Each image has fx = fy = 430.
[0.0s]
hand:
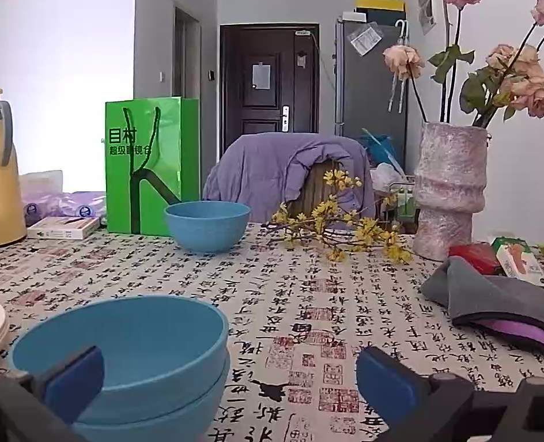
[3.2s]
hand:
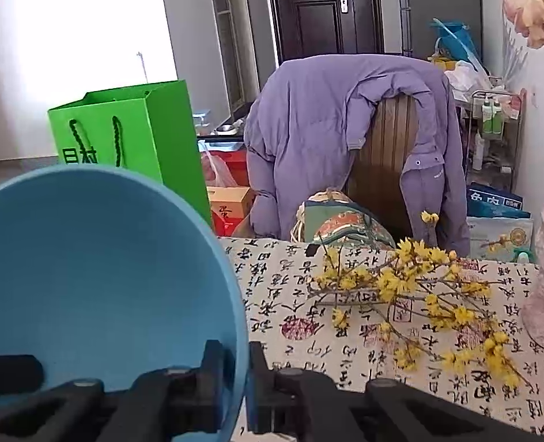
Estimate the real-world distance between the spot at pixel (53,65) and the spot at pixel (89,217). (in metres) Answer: It comes to 3.35 meters.
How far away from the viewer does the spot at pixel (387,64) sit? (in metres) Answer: It's about 1.01 meters away.
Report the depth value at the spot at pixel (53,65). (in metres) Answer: It's about 2.84 meters away.
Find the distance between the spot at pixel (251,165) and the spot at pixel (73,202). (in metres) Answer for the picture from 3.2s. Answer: It's about 1.08 meters.
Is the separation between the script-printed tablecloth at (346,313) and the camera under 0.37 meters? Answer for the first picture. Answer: no
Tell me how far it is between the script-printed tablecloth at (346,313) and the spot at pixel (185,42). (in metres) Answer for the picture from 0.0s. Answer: Close to 4.28 meters.
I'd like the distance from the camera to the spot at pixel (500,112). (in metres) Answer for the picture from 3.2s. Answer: The depth is 1.59 meters.
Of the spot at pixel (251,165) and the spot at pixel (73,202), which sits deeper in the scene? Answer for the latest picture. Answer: It would be the spot at pixel (251,165).
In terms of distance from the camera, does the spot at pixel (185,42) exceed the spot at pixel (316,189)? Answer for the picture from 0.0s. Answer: yes
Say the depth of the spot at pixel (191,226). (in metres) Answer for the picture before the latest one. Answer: The spot at pixel (191,226) sits about 0.68 meters away.
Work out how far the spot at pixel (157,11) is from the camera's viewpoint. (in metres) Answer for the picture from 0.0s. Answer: Estimated at 3.21 meters.
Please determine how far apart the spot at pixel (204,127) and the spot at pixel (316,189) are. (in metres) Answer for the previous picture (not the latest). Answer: roughly 3.56 meters
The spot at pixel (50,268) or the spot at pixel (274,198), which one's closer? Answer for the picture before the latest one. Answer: The spot at pixel (50,268), it seems.
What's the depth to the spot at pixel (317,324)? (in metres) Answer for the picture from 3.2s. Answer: It's roughly 0.50 meters from the lens.
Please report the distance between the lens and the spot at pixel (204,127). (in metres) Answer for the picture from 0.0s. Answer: Somewhere near 4.73 meters.
